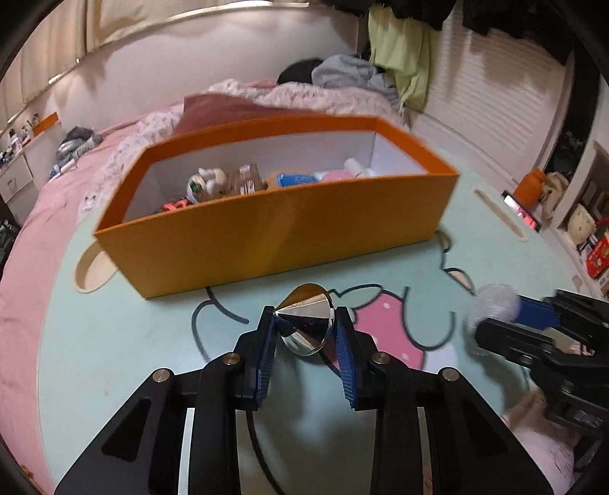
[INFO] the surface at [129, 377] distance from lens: 10.4 cm
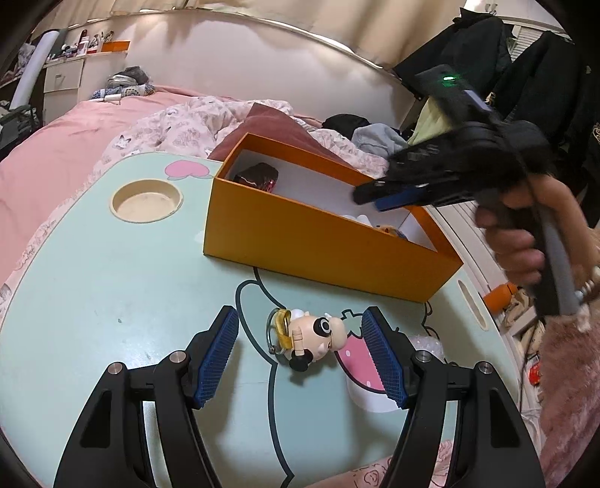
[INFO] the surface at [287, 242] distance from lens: 16.3 cm
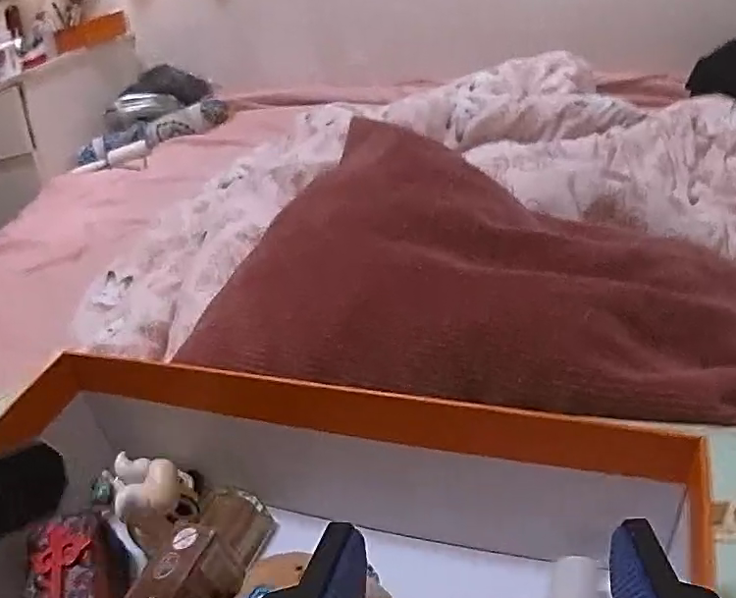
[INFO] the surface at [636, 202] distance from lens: 51.6 cm
